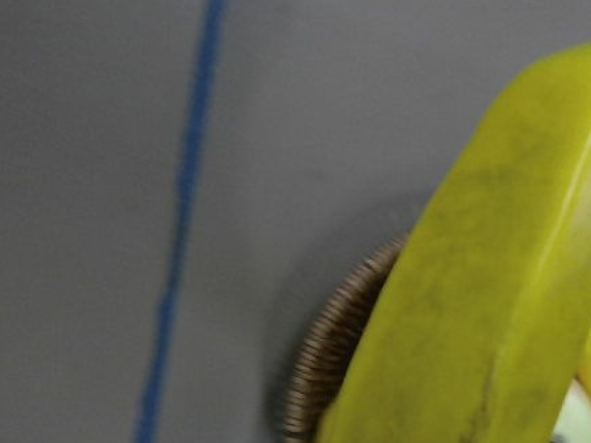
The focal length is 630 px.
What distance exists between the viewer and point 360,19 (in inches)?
14.59

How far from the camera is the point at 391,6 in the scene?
0.377 metres

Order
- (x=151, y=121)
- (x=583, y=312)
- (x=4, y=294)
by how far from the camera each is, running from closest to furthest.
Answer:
(x=583, y=312)
(x=4, y=294)
(x=151, y=121)

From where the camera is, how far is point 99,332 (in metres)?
0.326

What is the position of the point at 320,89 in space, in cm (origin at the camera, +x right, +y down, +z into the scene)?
(1.5, -7.4, 36.2)

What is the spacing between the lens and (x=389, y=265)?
32.6 cm

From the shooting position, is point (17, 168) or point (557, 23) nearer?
point (17, 168)

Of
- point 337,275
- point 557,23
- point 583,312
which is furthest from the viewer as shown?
point 557,23

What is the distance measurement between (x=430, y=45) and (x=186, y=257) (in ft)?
0.629

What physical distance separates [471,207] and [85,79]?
245 millimetres

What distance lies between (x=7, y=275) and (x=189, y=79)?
0.134 m

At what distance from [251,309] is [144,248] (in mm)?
65

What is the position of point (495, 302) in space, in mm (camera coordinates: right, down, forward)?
(41, 17, 127)

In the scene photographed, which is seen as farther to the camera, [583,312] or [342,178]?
[342,178]

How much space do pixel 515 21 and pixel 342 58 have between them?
0.398ft

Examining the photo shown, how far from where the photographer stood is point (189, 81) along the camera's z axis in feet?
1.124

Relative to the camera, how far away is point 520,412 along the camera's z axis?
12.5 cm

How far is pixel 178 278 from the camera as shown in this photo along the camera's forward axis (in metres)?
0.338

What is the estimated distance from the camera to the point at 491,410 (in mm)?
121

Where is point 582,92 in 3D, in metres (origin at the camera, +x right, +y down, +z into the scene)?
(0.065, -0.030, 0.142)

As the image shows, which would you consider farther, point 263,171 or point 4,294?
point 263,171

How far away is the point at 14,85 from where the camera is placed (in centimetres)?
32.0

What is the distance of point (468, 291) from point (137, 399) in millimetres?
244
